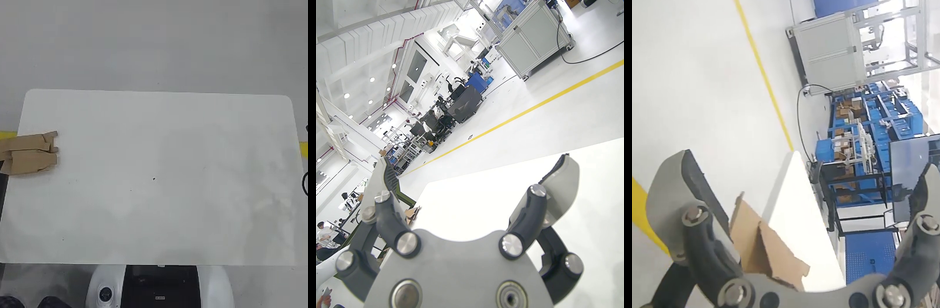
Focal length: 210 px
[INFO] depth of the surface at (815, 57): 2.94 m
[INFO] depth of the surface at (853, 105): 5.76 m
[INFO] depth of the surface at (867, 45): 3.36 m
[INFO] depth of the surface at (906, 285): 0.06 m
[INFO] depth of the surface at (813, 173): 2.63 m
[INFO] depth of the surface at (873, 224): 3.74 m
